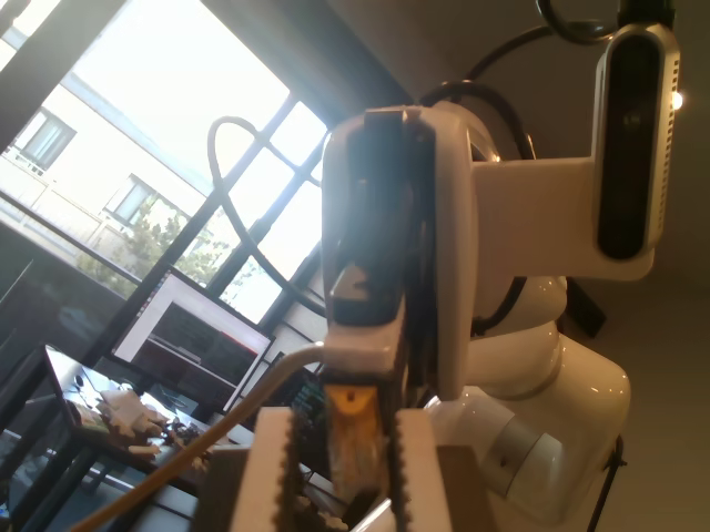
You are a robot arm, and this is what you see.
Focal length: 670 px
**Question:** Range to the point at (667, 458)? Use a full sentence.
**Answer:** The scene depth at the point at (667, 458) is 9 ft.

**Question:** Estimate how far from the lens the point at (120, 154) is. Use a full sentence.
**Answer:** Along the camera's viewing axis, the point at (120, 154) is 10 ft out.

**Question:** distance camera the point at (93, 90)
Use a full sentence.
**Answer:** The point at (93, 90) lies at roughly 9 ft from the camera.

**Question:** Give me the range from the camera to the point at (111, 162). Use a full sentence.
**Answer:** Along the camera's viewing axis, the point at (111, 162) is 10 ft out.

**Question:** Kindly provide the distance between the point at (93, 90) and the point at (120, 154). Use a full sentence.
**Answer:** The straight-line distance between the point at (93, 90) and the point at (120, 154) is 1 ft.

